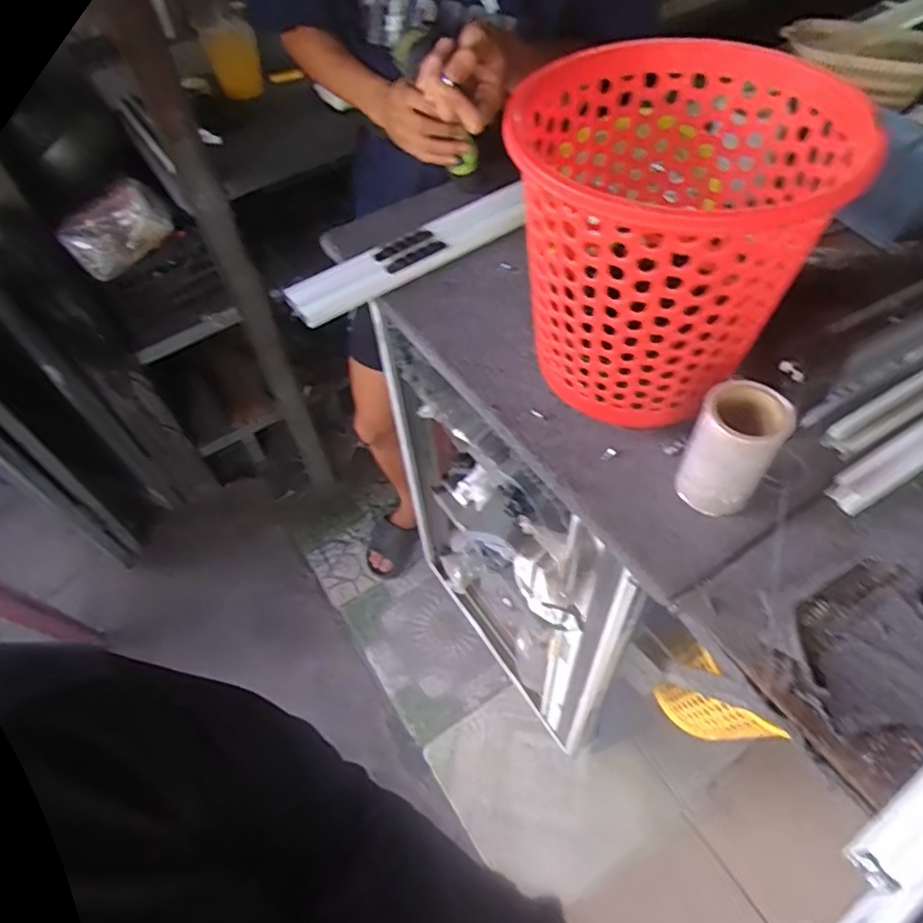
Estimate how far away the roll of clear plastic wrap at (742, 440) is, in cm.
51.0
